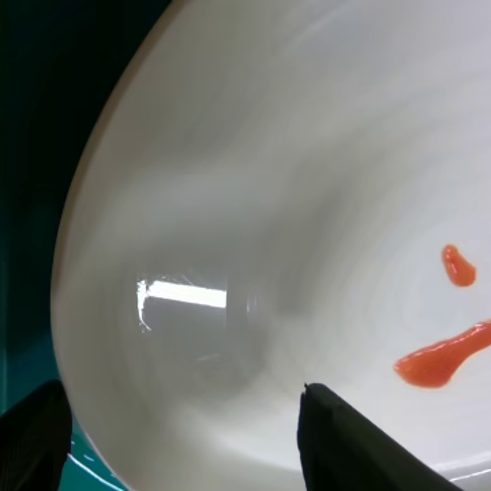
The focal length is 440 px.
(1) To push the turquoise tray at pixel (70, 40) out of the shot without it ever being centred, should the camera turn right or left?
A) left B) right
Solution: B) right
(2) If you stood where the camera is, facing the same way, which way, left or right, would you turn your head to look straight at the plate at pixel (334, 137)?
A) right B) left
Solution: A) right
